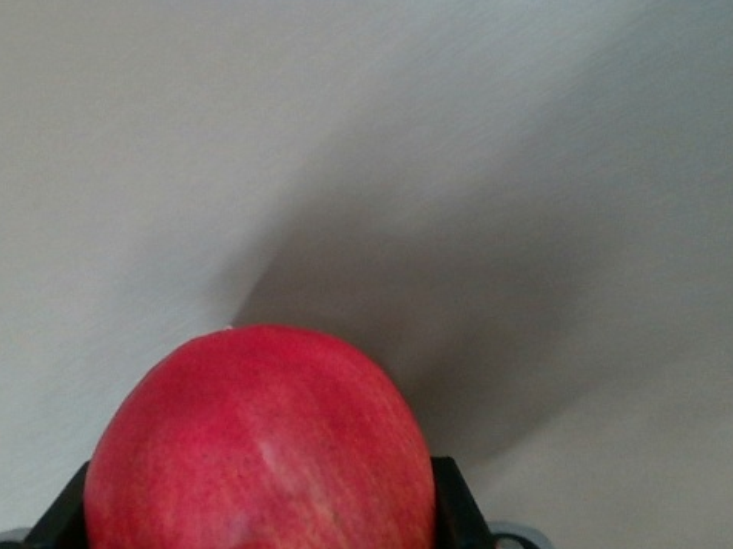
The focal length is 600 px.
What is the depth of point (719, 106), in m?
0.132
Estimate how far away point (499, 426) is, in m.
0.157
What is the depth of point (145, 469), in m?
0.106
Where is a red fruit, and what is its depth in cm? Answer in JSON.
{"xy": [261, 486], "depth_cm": 10.2}
